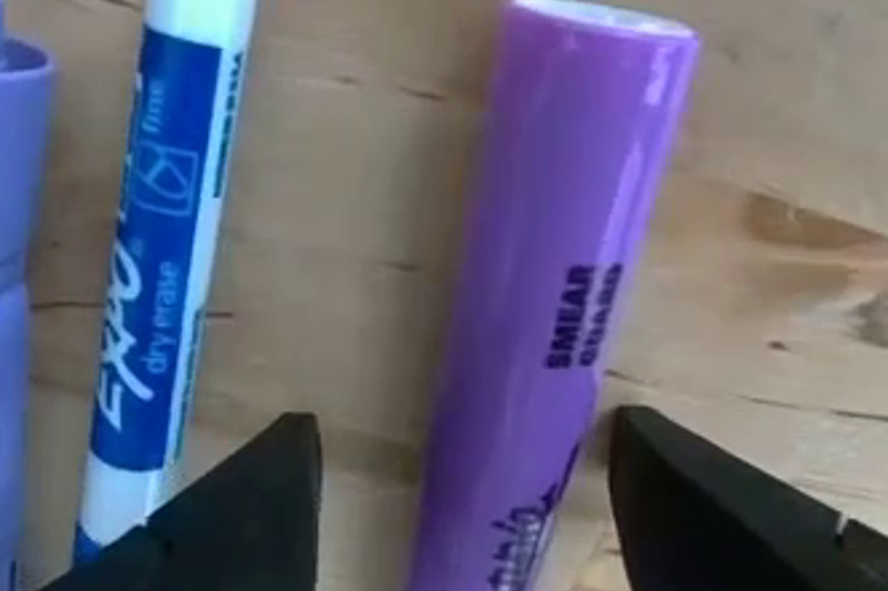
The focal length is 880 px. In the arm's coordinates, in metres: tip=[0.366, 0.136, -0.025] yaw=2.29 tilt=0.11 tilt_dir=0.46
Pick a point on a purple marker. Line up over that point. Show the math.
Purple marker: at (538, 348)
Where the gripper would land: (467, 446)
Offset right in the image: about 0.006 m
Offset up in the image: about 0.022 m
Image right, in the arm's axes = (cos(yaw), sin(yaw)) = (cos(2.29), sin(2.29)) = (-0.659, 0.752)
Image up, in the arm's axes = (-sin(yaw), cos(yaw)) = (-0.752, -0.659)
Move = offset right * image right + offset up * image up = 0.006 * (-0.659, 0.752) + 0.022 * (-0.752, -0.659) = (-0.020, -0.010) m
Target = tip + move = (0.366, 0.136) + (-0.020, -0.010) = (0.346, 0.126) m
Length of the move = sqrt((-0.020)^2 + (-0.010)^2) = 0.022 m
Already lined up (within 0.02 m)? 0.022 >= 0.02, so no
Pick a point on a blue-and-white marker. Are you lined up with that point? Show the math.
Blue-and-white marker: at (177, 161)
Where the gripper would land: (467, 446)
Offset right in the image: about -0.029 m
Offset up in the image: about 0.040 m
Image right, in the arm's axes = (cos(yaw), sin(yaw)) = (cos(2.29), sin(2.29)) = (-0.659, 0.752)
Image up, in the arm's axes = (-sin(yaw), cos(yaw)) = (-0.752, -0.659)
Move = offset right * image right + offset up * image up = -0.029 * (-0.659, 0.752) + 0.040 * (-0.752, -0.659) = (-0.011, -0.048) m
Target = tip + move = (0.366, 0.136) + (-0.011, -0.048) = (0.355, 0.088) m
Length of the move = sqrt((-0.011)^2 + (-0.048)^2) = 0.049 m
Lined up (within 0.02 m)? 0.049 >= 0.02, so no
